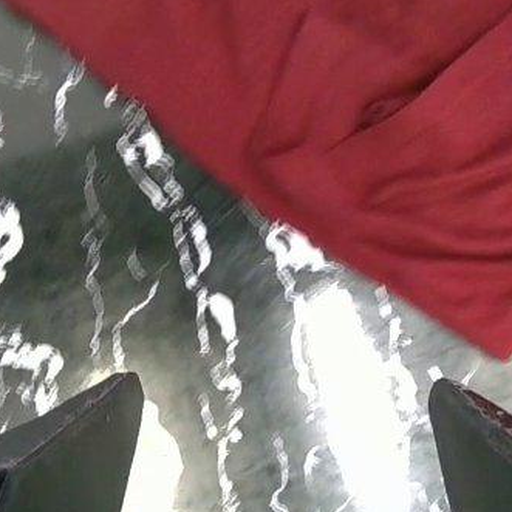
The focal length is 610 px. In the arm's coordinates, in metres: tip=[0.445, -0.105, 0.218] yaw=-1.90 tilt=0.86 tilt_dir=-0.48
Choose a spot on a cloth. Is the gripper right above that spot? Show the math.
Cloth: pixel (419, 110)
Going straight down, the gripper lands at: (230, 338)
Offset right in the picture ≈ 0.099 m
Offset up in the picture ≈ 0.127 m
Picture right, in the arm's axes = (cos(yaw), sin(yaw)) = (cos(-1.90), sin(-1.90)) = (-0.323, -0.946)
Picture up, in the arm's axes = (-sin(yaw), cos(yaw)) = (0.946, -0.323)
Move = offset right · picture right + offset up · picture up = 0.099 · (-0.323, -0.946) + 0.127 · (0.946, -0.323) = (0.088, -0.135) m
Target = tip + move = (0.445, -0.105) + (0.088, -0.135) = (0.533, -0.240) m
Length of the move = √(0.088² + (-0.135)²) = 0.161 m
Lined up (within 0.02 m)? 0.161 ≥ 0.02, so no
